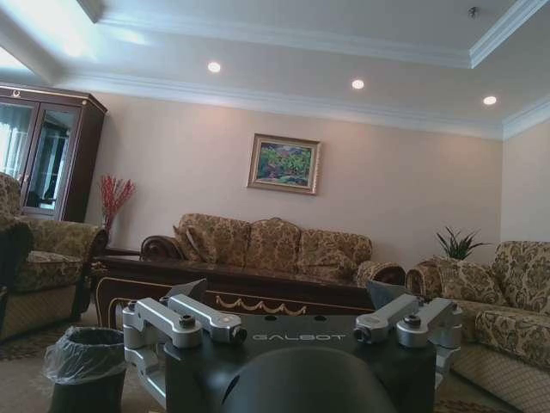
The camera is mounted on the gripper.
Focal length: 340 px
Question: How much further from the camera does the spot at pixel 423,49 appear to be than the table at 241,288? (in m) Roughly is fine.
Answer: Approx. 1.4 metres

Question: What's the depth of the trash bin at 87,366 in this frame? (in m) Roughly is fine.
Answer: Approx. 1.1 metres

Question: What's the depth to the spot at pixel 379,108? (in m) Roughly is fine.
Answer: Approx. 4.0 metres

